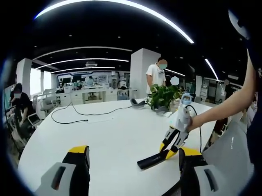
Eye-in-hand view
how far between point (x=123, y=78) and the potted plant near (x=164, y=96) 447.0 centimeters
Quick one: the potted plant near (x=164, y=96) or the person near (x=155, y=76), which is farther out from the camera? The person
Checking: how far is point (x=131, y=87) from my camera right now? 371.9 centimeters
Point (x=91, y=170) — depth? 20.4 centimeters
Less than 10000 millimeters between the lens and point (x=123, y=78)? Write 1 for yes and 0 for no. 1
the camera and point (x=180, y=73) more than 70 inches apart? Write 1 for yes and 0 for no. 1
